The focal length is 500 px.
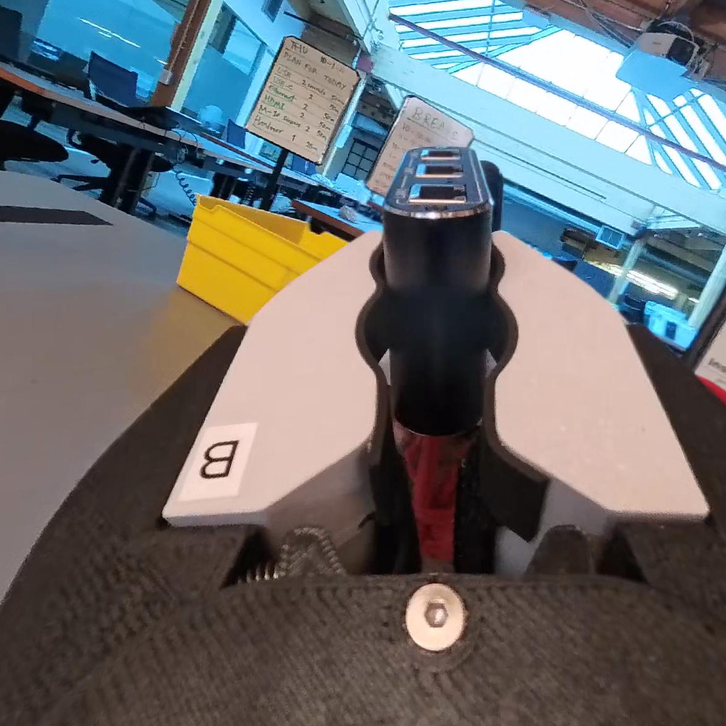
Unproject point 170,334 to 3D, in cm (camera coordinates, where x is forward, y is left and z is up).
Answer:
(45.6, 15.7, 3.0)

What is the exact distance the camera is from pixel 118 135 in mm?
2496

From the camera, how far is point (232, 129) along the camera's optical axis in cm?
490.8

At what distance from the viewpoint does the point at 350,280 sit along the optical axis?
10.6cm

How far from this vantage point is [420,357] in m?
0.108

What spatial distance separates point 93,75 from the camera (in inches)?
136.02

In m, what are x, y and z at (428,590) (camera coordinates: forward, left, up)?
(0.056, -0.008, -0.023)

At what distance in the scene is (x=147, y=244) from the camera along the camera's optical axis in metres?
0.685

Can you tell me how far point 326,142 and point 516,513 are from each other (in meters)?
1.616

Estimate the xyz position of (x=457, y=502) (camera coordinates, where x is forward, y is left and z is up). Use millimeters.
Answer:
(120, -23, -31)

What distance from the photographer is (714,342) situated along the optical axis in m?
0.642

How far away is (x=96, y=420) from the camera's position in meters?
0.312

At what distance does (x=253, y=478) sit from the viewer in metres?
0.074
